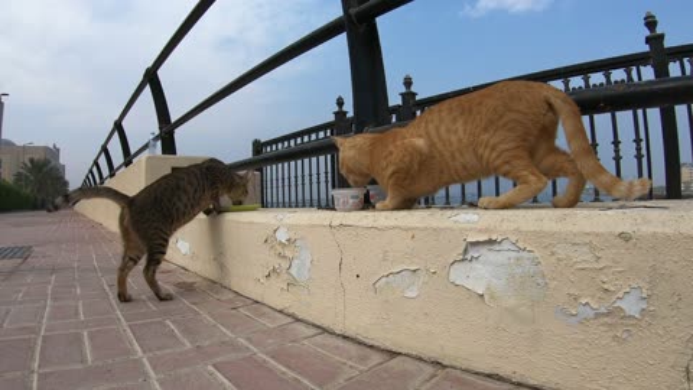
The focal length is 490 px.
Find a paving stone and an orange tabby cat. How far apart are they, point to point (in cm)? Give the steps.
Paving stone: at (198, 356), depth: about 87.1 cm
Orange tabby cat: at (484, 148), depth: about 84.2 cm
Difference in the image plane: about 62.0 cm
Depth difference = 87.1 - 84.2 = 2.9 cm
Straight-line distance = sqrt(difference in the image plane^2 + depth difference^2) = sqrt(62.0^2 + 2.9^2) = 62.1 cm
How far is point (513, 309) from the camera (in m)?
0.694
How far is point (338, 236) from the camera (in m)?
0.939
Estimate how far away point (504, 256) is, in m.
0.709
